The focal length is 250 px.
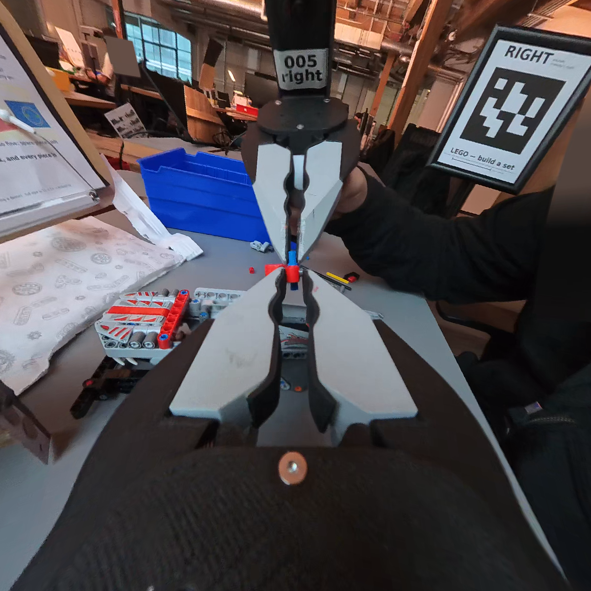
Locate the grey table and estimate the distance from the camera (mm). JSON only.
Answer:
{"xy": [400, 319], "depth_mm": 357}

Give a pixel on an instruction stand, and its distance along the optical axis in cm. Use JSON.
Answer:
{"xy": [32, 144], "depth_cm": 25.9}

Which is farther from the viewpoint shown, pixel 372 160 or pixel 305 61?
pixel 372 160

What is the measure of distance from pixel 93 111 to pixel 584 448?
4.013 m

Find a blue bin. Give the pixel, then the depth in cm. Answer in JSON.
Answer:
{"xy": [198, 191], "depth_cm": 39.7}

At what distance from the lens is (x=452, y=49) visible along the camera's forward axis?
15.279 ft

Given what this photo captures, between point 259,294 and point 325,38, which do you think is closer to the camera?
point 259,294

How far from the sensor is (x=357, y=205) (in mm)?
263

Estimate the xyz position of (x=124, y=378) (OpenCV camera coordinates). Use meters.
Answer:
(-0.126, 0.061, 0.183)

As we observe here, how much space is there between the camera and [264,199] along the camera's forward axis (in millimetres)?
163

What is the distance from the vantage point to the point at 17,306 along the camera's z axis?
0.704 feet

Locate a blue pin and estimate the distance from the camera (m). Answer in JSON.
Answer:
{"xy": [292, 259], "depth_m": 0.148}

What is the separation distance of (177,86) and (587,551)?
48.22 inches

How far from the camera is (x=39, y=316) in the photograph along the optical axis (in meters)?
0.213

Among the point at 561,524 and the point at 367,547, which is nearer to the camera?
the point at 367,547

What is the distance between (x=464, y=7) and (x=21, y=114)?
6738 mm

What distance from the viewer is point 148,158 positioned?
397 mm

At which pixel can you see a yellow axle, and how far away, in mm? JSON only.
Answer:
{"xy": [337, 277], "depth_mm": 412}

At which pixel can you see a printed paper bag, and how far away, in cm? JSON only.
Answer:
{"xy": [64, 281], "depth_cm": 25.0}

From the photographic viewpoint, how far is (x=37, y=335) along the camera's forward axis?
0.201 meters

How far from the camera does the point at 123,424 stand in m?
0.061

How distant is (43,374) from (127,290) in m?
0.109

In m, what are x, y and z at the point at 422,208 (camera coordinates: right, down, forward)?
(0.568, -0.389, 1.113)
